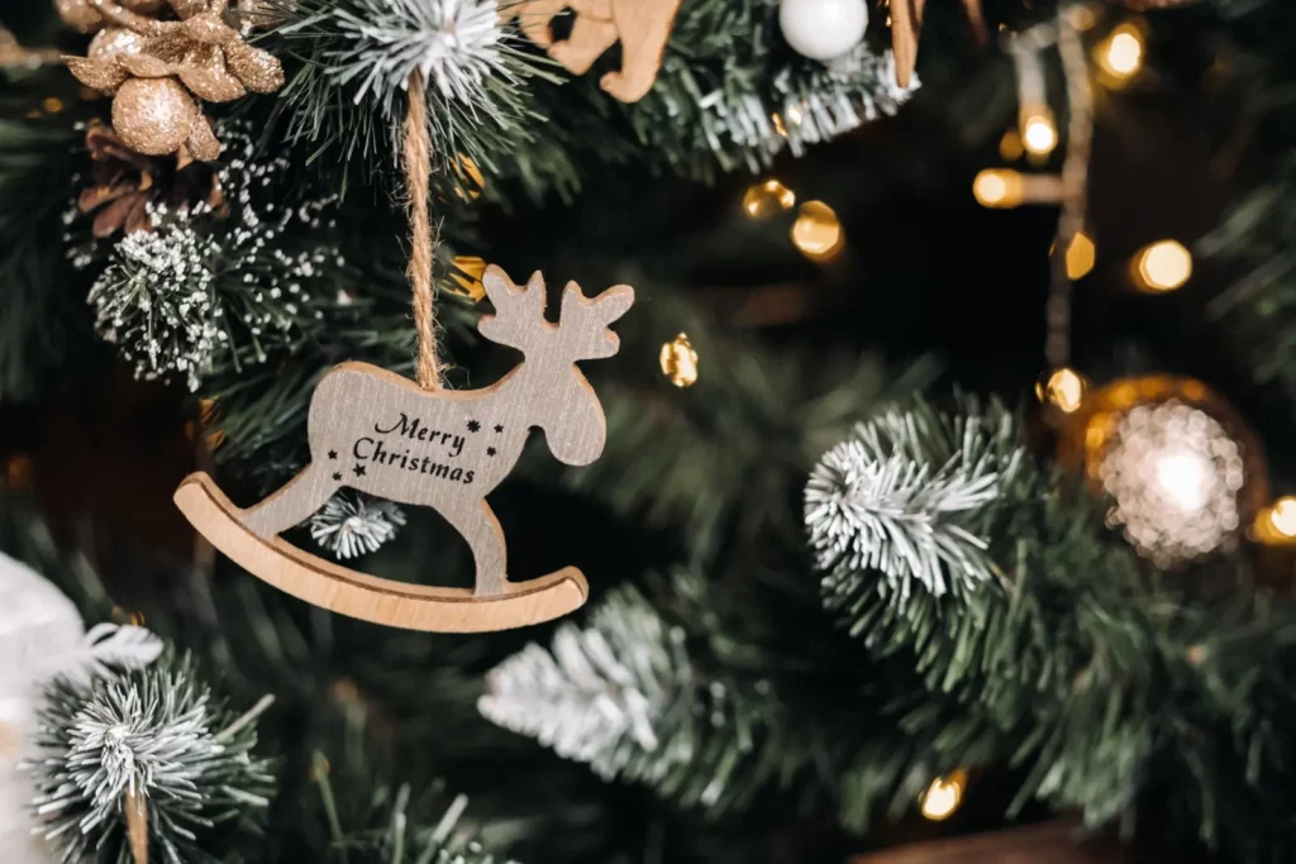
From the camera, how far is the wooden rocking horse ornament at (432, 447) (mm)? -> Around 323mm.
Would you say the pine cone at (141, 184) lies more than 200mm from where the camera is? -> yes
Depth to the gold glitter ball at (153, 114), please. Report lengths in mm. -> Estimated at 313mm.
